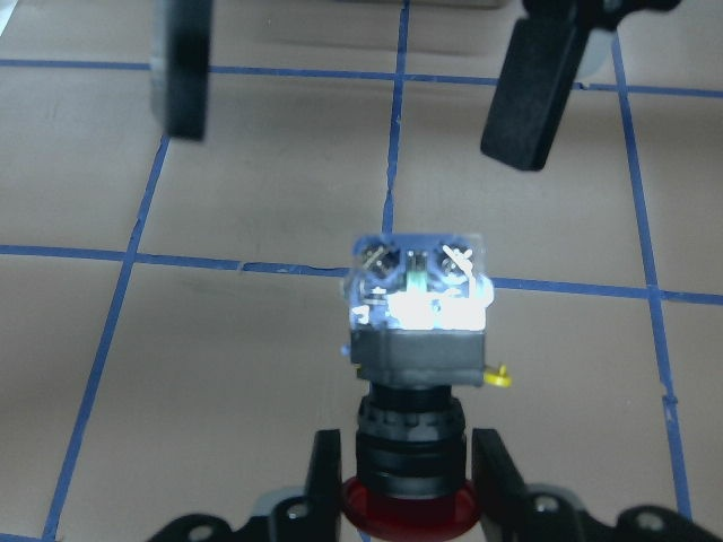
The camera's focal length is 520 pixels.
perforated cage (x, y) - Perforated cage not visible
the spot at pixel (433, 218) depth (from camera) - 50 cm
